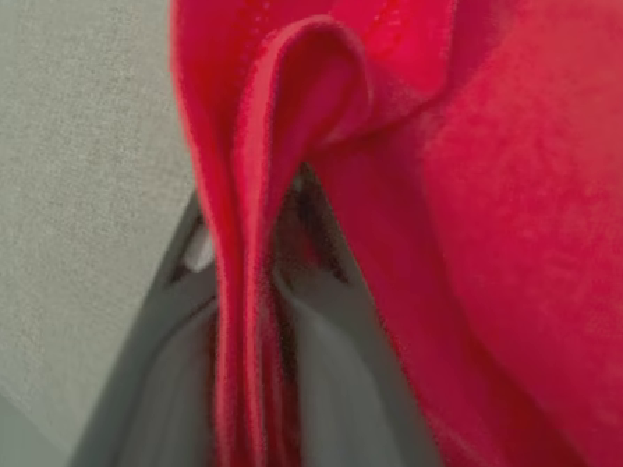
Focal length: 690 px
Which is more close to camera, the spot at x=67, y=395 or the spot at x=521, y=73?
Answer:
spot at x=521, y=73
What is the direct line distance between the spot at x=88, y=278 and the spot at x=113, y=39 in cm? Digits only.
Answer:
11.9
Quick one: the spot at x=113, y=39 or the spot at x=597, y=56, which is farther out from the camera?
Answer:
spot at x=113, y=39
